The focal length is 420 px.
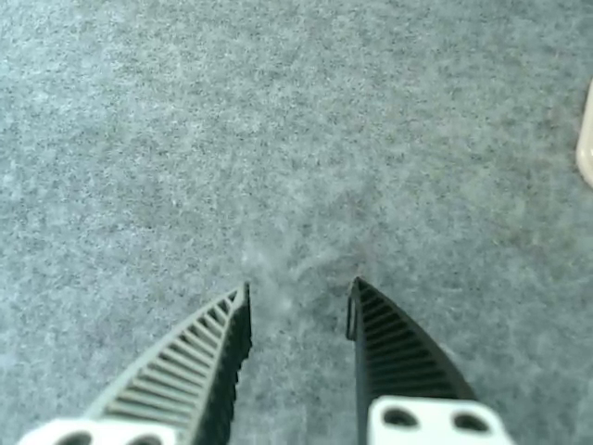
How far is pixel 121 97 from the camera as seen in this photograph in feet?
0.677

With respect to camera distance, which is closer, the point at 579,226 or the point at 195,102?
the point at 579,226

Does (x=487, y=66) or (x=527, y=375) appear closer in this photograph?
(x=527, y=375)

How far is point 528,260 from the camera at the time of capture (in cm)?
16.9

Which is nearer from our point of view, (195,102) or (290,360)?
(290,360)

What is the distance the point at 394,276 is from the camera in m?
0.170

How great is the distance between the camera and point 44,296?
0.176 metres

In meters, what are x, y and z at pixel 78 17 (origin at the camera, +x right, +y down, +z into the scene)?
(-0.116, -0.111, 0.225)

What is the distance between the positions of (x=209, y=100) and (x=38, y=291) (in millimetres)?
114

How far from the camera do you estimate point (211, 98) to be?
203mm

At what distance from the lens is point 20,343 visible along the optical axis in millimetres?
171

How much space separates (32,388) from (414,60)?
0.720ft

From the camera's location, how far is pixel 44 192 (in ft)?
0.630

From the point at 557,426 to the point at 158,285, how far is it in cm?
16.0

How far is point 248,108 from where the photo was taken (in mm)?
200

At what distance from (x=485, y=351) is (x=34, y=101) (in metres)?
0.235

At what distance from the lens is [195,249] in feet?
0.586

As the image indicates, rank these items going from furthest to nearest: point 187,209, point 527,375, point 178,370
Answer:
1. point 187,209
2. point 527,375
3. point 178,370

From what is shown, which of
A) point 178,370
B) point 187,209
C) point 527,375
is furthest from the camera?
point 187,209

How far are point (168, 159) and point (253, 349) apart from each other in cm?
9.4

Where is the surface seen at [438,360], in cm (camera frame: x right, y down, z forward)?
(3.2, 3.0, 9.3)

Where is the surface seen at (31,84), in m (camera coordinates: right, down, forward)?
(-0.133, -0.070, 0.212)

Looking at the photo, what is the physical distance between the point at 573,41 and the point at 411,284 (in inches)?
5.79
